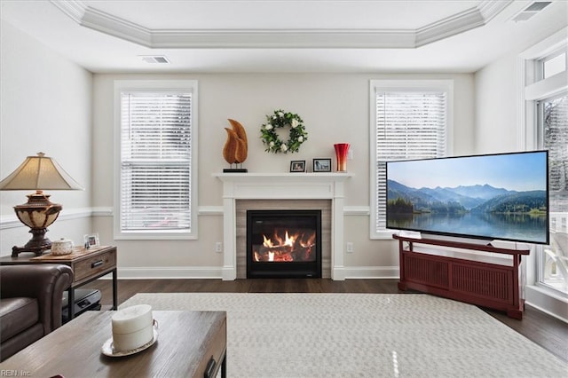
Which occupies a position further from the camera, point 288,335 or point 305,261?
point 305,261

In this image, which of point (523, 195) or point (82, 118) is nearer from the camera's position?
point (523, 195)

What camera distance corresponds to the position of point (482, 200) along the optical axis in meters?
3.02

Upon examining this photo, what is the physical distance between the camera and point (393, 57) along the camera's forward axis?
350 centimetres

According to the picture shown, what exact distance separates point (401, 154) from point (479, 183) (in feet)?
3.72

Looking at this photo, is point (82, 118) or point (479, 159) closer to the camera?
point (479, 159)

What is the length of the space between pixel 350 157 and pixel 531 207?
1.92m

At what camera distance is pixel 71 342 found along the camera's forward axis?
1303 mm

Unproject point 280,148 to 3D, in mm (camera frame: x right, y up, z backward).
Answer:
(-39, 512, -3904)

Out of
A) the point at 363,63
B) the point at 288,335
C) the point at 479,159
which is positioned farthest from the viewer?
the point at 363,63

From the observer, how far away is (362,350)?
216cm

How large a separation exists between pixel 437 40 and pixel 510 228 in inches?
77.6

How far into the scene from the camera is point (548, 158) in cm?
259

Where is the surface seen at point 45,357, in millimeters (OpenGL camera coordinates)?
(-919, -649, -1188)

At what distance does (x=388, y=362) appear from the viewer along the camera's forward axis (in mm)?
2010

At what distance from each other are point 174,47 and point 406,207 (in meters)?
3.09

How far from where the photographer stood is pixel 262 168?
13.1 feet

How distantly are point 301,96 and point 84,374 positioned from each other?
3.59 m

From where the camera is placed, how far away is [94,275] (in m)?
2.53

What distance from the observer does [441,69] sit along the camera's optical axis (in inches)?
153

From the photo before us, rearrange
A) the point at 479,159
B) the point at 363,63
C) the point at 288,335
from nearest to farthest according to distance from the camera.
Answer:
the point at 288,335, the point at 479,159, the point at 363,63

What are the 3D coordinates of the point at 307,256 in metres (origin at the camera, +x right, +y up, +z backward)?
(0.31, -0.89, -4.02)

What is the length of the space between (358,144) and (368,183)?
0.53m
